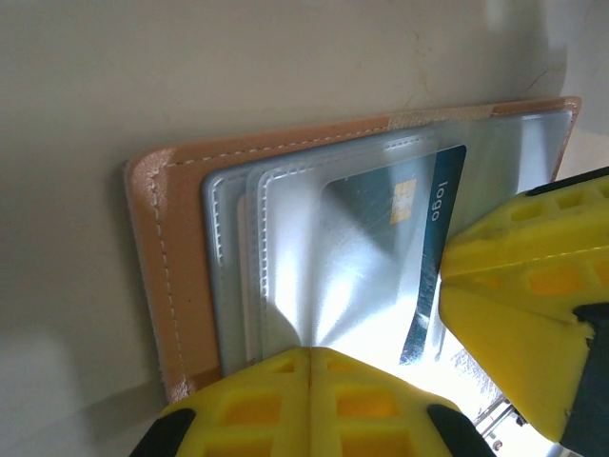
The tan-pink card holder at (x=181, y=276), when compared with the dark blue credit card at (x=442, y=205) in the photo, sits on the left.
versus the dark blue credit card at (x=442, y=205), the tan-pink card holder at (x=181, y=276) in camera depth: closer
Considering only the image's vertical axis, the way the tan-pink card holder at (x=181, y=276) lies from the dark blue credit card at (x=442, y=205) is down.
